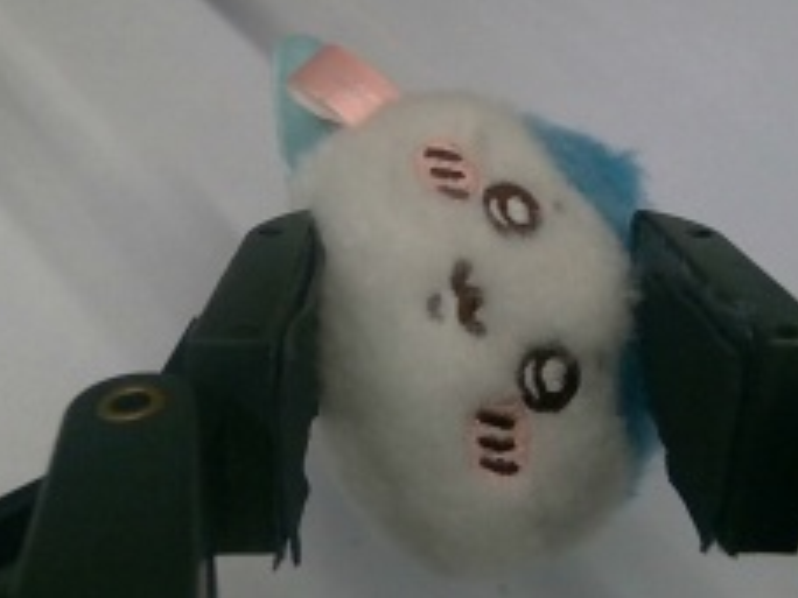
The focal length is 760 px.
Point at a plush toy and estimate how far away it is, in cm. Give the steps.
Position in the image: (460, 239)
Edges: (456, 90), (481, 572)
Apparent span = sqrt((481 - 456)**2 + (572 - 90)**2) = 483 px
Physical span ~ 5.6 cm
Distance = focal length * physical span / apparent span = 760 * 5.6 / 483 = 8.8 cm
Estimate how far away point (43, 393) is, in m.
0.153
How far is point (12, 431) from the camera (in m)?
0.149
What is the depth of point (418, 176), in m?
0.086
